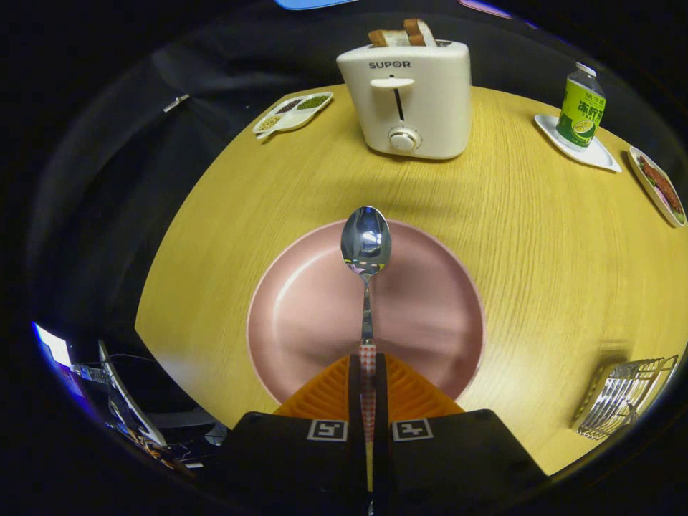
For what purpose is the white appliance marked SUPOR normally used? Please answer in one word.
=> Toasting
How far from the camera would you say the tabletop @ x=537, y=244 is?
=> 0.168 m
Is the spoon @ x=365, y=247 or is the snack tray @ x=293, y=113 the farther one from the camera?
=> the snack tray
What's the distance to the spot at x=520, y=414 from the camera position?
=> 0.112 m
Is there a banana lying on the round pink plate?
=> No, there is no banana on the plate.
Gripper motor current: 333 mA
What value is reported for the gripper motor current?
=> 333 mA
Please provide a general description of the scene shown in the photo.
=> A gripper with orange fingers holds a utensil above a round plate on a table with a light wood finish. Around it are a kitchen appliance, a bottle with a green label, dishes of food and a metal wire rack. Dark fabric surrounds much of the table.
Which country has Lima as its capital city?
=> Lima is the capital city of Peru.
